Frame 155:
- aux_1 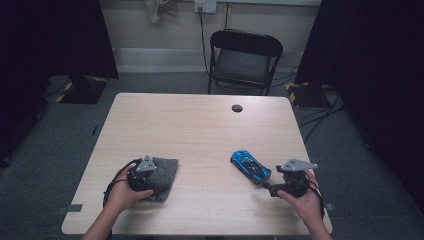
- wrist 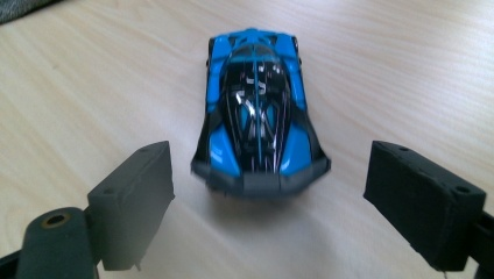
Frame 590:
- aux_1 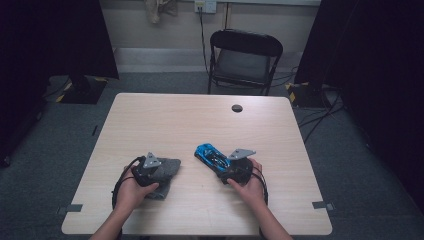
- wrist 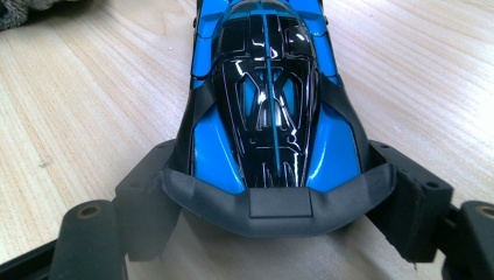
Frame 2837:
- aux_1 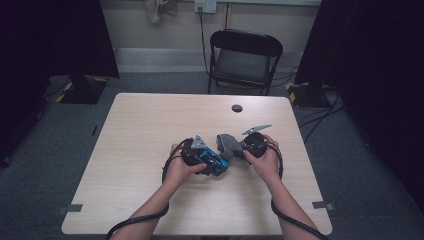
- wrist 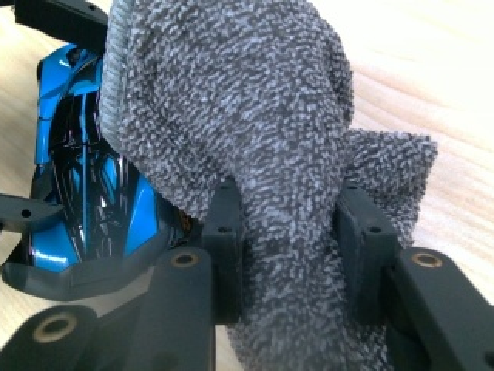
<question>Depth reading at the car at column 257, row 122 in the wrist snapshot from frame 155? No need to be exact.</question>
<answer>141 mm.</answer>
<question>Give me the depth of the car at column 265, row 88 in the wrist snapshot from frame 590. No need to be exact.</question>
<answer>77 mm.</answer>
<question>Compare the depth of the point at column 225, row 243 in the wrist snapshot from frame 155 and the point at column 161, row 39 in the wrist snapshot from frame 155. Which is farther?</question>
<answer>The point at column 161, row 39 in the wrist snapshot from frame 155.</answer>
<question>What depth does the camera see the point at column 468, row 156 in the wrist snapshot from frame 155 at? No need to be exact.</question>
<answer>158 mm.</answer>
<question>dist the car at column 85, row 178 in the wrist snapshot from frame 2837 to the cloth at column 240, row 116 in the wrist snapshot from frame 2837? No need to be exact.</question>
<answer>88 mm.</answer>
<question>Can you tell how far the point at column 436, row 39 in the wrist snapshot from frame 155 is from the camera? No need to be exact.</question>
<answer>220 mm.</answer>
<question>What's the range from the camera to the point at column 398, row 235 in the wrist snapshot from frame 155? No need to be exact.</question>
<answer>135 mm.</answer>
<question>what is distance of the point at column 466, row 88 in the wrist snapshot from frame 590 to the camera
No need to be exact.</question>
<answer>131 mm.</answer>
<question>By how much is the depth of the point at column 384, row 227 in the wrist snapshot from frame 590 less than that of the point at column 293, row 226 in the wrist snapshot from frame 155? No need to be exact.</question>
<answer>65 mm.</answer>
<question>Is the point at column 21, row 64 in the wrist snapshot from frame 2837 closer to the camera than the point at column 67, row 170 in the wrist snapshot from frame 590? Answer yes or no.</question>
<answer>No.</answer>
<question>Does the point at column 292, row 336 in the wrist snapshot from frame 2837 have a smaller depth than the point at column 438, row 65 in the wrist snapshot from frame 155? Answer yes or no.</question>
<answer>Yes.</answer>
